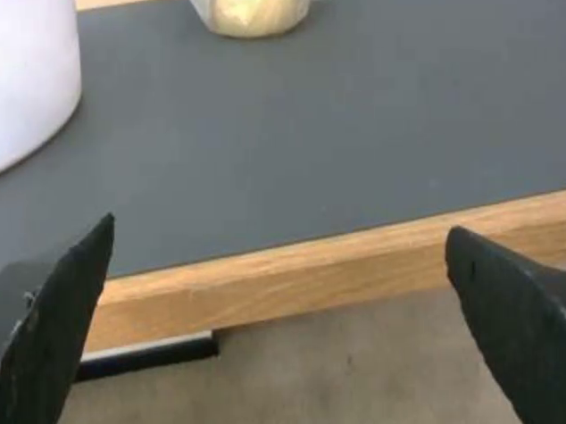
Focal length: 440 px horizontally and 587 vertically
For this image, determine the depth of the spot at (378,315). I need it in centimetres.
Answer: about 124.7 cm
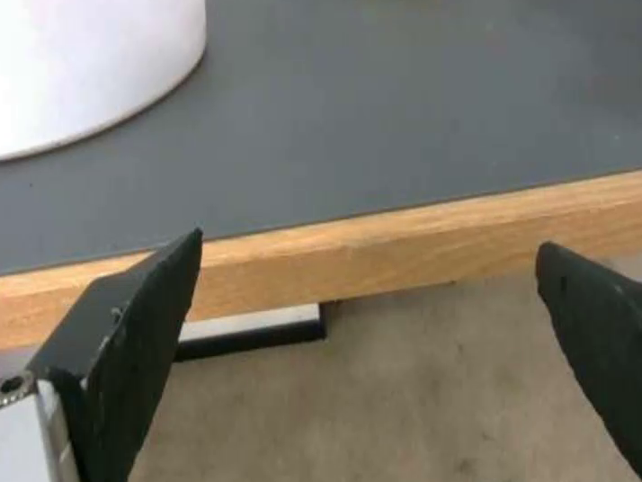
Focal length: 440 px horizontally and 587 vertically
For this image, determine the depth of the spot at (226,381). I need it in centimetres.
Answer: about 111.1 cm
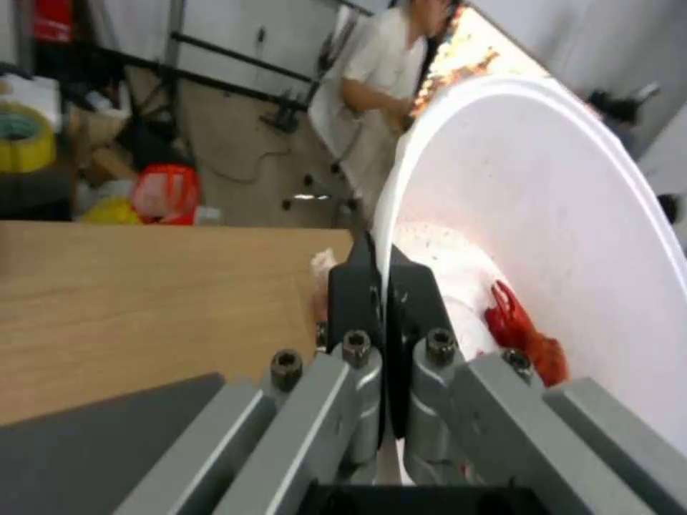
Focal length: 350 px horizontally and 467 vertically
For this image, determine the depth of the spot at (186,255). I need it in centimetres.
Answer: about 63.6 cm
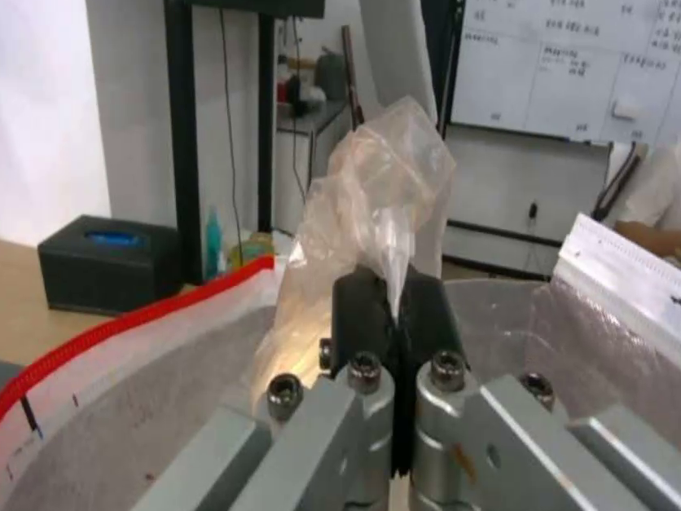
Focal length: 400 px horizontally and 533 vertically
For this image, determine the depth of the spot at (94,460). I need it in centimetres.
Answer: about 20.1 cm
